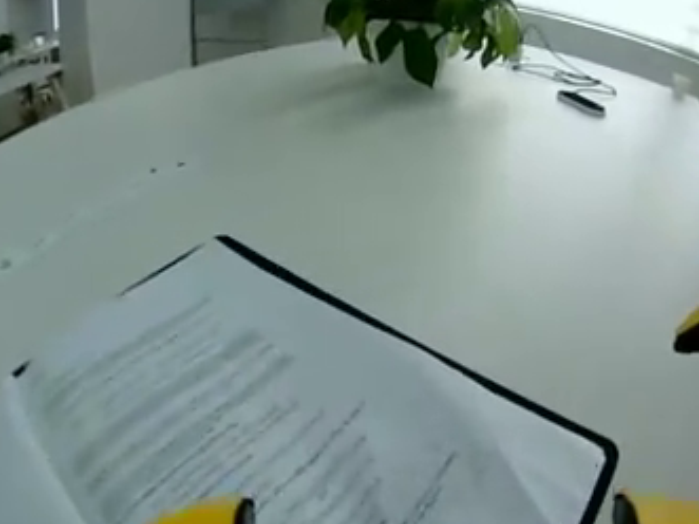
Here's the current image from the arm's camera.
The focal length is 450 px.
### What's the spatial distance between pixel column 509, row 495 and pixel column 163, row 239?
[1] 0.318m [2] 0.617m
1

### Of pixel column 611, row 391 and pixel column 163, row 239, which one is farther from the camera?
[1] pixel column 163, row 239 [2] pixel column 611, row 391
1

### What's the spatial distance between pixel column 159, row 47 and pixel column 605, row 313?
[1] 2.943m [2] 1.913m
1

### how far away is pixel column 85, row 305 from the camera in this shot
[1] 0.606m [2] 0.288m [3] 2.688m [4] 1.277m
2

### Could you estimate how far pixel column 605, row 313 is from the camera?
[1] 0.149m [2] 0.273m [3] 0.081m
2

